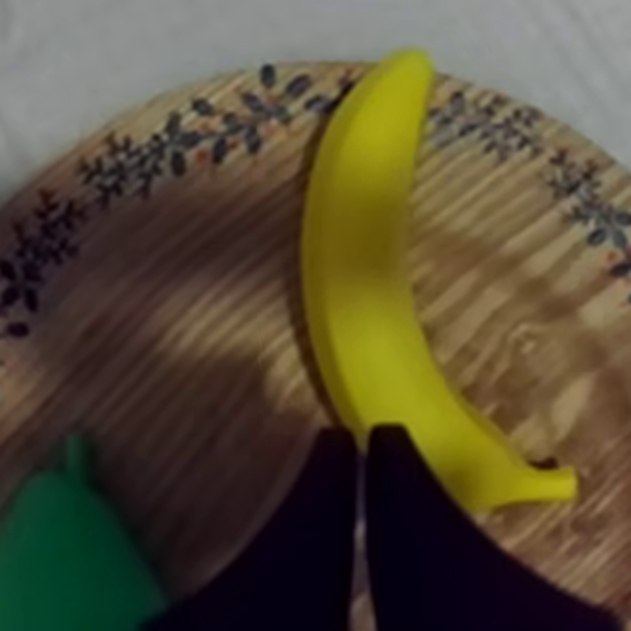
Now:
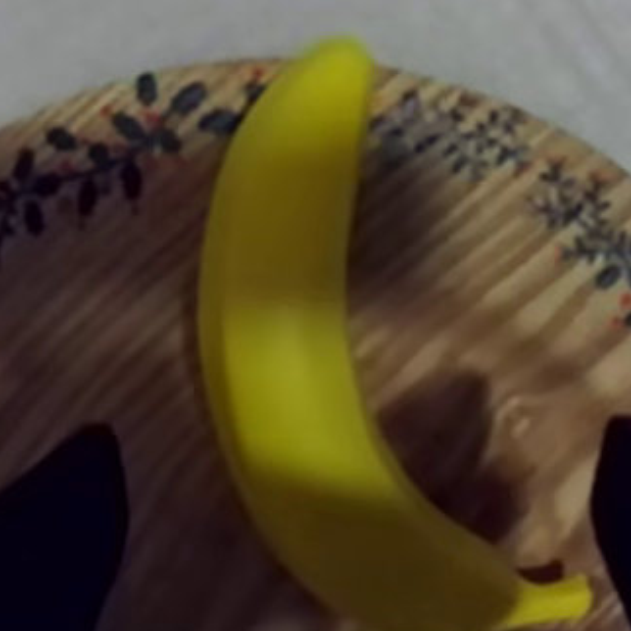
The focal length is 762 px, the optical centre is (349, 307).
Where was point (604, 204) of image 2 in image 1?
[597, 183]
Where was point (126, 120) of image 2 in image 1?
[252, 98]
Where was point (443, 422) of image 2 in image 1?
[470, 337]
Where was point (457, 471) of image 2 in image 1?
[477, 377]
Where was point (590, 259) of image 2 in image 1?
[584, 223]
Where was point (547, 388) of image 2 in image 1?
[549, 319]
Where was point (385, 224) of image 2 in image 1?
[434, 186]
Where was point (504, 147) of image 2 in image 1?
[524, 137]
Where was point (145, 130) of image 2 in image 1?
[266, 106]
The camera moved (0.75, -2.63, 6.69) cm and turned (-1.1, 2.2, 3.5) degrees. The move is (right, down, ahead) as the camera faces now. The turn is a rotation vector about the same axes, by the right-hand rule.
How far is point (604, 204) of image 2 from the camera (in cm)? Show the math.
Same point in image 1: (597, 183)
Lens distortion: too large to triangulate
Depth by eye ≈ 19.0 cm
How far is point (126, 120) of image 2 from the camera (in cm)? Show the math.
Same point in image 1: (252, 98)
Lens distortion: too large to triangulate
Depth by eye ≈ 17.3 cm
